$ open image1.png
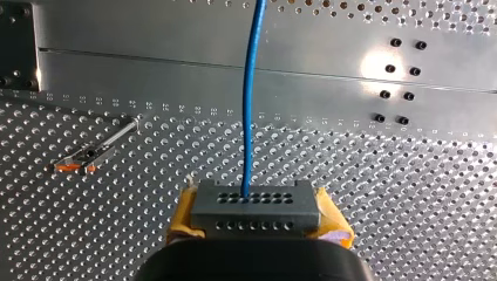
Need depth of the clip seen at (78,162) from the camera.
0.300 m.
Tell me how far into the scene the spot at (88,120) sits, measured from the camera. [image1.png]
0.440 m.
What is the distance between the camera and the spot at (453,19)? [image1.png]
0.407 m.
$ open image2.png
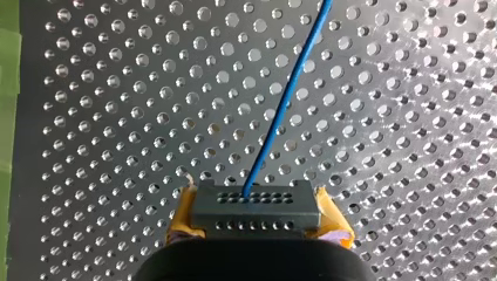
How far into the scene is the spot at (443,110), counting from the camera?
0.254 m.
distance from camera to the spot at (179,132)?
0.274 m.
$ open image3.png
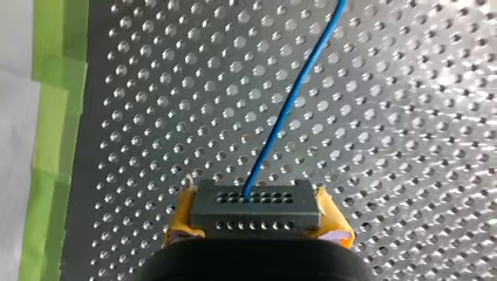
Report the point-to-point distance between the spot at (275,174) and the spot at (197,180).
0.072 m.
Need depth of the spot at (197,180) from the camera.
0.328 m.
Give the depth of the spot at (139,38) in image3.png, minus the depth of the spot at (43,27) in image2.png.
0.047 m.
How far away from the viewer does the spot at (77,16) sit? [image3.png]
0.307 m.
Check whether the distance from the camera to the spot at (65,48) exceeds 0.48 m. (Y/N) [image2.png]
N.
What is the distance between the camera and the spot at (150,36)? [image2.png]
0.255 m.
